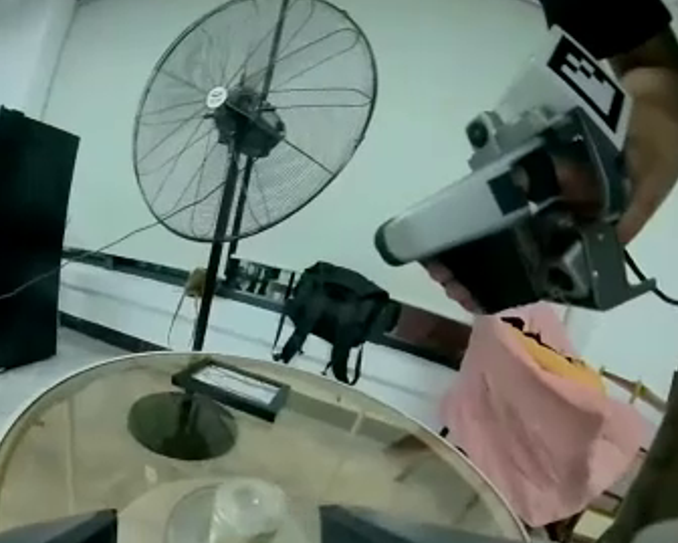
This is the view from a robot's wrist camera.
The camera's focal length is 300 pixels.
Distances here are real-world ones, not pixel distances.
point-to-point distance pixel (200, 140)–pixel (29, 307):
40 in
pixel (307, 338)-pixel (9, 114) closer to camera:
pixel (9, 114)
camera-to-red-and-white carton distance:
red-and-white carton not visible
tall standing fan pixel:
(257, 116)
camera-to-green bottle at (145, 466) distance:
not in the image
